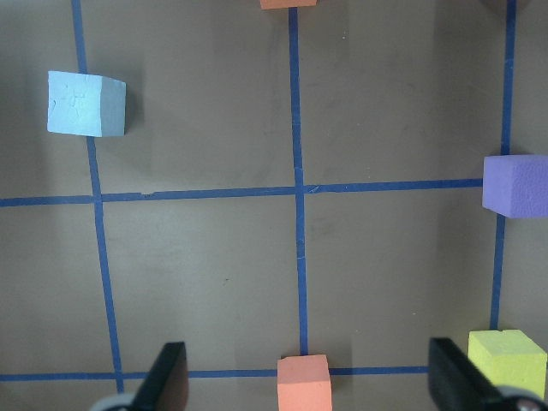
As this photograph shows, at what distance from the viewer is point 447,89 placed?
44.2 cm

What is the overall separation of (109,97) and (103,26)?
9.2 cm

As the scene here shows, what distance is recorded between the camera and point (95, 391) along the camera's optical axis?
20.76 inches

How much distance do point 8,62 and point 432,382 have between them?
1.751ft

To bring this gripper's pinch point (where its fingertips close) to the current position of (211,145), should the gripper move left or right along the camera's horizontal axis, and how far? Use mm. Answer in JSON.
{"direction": "left", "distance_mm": 87}

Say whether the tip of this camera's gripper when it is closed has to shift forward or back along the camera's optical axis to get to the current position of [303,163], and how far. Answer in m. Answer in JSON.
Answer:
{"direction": "forward", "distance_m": 0.303}

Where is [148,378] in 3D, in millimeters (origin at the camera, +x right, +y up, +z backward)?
(-38, -52, -120)

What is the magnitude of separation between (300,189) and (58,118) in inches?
10.53

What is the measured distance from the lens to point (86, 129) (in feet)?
1.338

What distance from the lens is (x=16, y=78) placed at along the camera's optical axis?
46.0cm

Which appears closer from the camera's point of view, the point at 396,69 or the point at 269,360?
the point at 396,69

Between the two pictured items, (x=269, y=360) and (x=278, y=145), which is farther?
(x=269, y=360)

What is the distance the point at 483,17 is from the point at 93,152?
463 mm

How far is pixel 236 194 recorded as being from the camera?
473 millimetres

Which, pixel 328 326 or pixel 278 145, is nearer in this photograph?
pixel 278 145

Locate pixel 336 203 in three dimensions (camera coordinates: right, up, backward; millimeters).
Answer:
(71, 3, -470)

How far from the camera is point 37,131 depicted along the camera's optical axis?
1.541ft

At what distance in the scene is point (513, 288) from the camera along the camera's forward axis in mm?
480

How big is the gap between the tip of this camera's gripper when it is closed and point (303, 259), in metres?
0.324

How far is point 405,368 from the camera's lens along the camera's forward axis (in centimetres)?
50.4

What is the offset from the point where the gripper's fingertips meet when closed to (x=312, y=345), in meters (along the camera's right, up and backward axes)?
(0.035, -0.119, -0.343)

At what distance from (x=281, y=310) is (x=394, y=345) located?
14.9cm

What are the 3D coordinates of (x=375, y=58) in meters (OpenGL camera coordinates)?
(0.110, 0.162, -0.440)

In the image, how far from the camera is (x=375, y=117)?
45.1 centimetres

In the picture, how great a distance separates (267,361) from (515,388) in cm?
28.5
